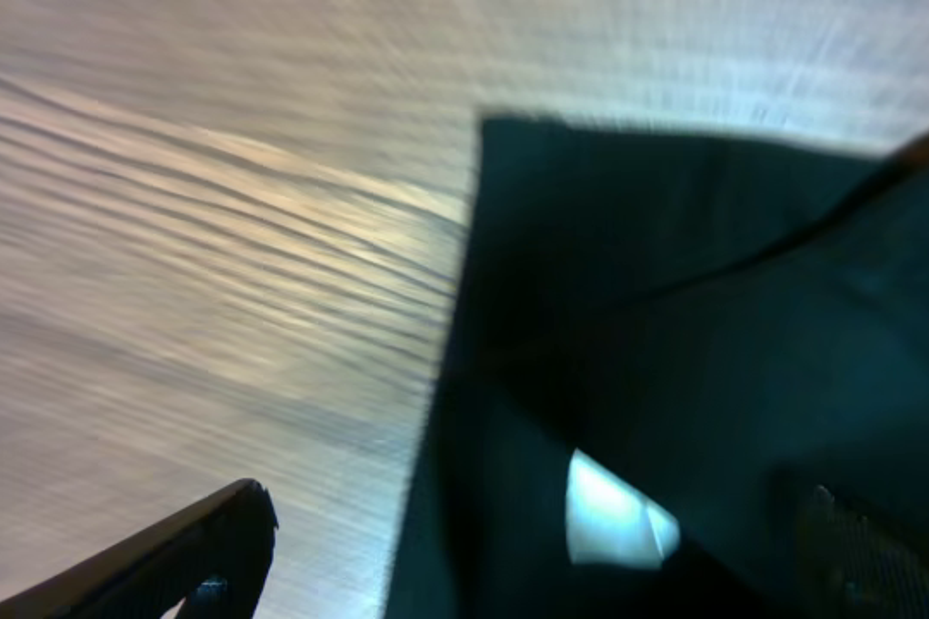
1. Give me the depth of the black fabric at 769,318. (Unit: inches) No need to be exact. Just the number.
6
2. Relative to my fingertips, how far to the side is the black fabric at 769,318, in inches? No need to be exact. Just the number. Positive means right.
+3
